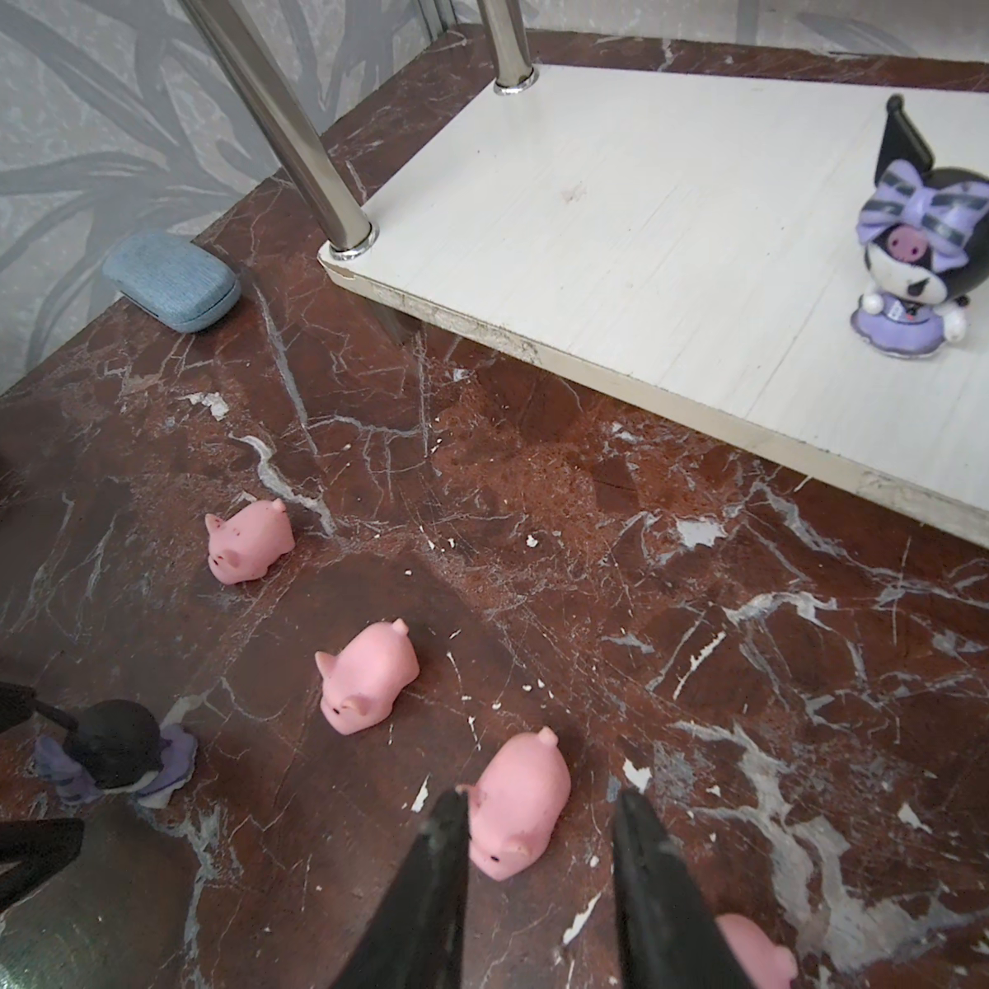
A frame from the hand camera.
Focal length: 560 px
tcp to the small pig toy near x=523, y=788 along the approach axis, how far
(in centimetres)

7.0 cm

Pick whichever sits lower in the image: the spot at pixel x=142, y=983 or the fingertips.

The spot at pixel x=142, y=983

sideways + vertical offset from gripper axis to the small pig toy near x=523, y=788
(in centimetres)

Left by 0.1 cm, down by 8.5 cm

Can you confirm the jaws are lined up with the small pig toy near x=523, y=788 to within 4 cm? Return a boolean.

False

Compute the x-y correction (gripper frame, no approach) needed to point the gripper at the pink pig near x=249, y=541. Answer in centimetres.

Left by 14.4 cm, down by 6.2 cm

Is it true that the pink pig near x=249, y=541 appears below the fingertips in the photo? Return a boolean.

False

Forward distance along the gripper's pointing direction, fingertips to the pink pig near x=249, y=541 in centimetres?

19.0 cm

